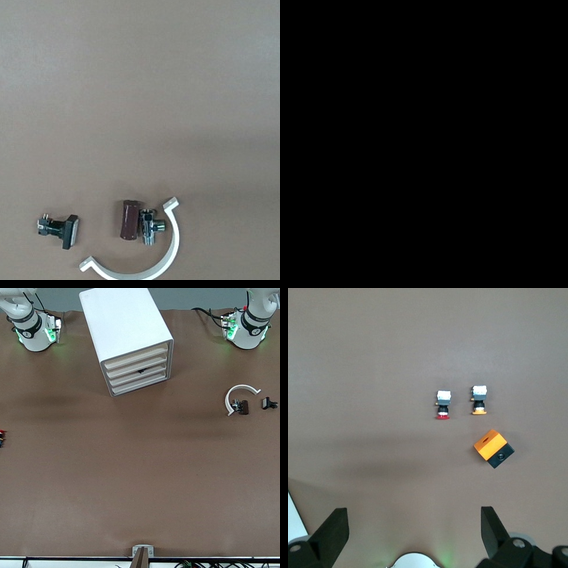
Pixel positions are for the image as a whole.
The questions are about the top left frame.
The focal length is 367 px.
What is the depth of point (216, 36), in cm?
56.6
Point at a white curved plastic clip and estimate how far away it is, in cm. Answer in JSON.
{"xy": [134, 275], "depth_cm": 63.4}
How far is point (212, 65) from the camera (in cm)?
57.4
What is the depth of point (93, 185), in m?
0.607
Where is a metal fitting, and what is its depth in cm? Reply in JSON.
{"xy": [149, 227], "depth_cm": 60.3}
